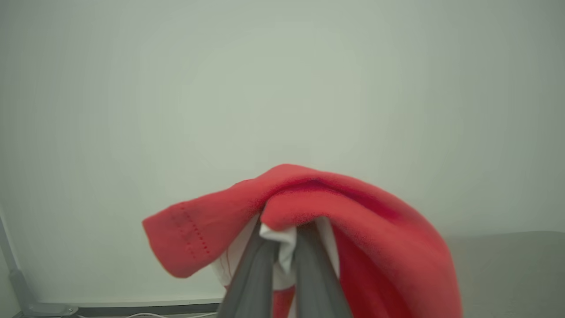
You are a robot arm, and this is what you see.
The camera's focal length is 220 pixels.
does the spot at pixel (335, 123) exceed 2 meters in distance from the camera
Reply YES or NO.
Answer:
NO
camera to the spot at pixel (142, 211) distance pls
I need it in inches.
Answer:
Maybe 31.1 inches.
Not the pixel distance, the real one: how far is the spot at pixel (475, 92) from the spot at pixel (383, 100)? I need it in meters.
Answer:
It comes to 0.357 meters.
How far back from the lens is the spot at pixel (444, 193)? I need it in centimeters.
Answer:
Its depth is about 84.3 centimeters.
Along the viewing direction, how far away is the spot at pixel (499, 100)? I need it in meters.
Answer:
It's about 0.763 meters away.
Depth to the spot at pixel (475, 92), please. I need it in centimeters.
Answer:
Roughly 75.1 centimeters from the viewpoint.
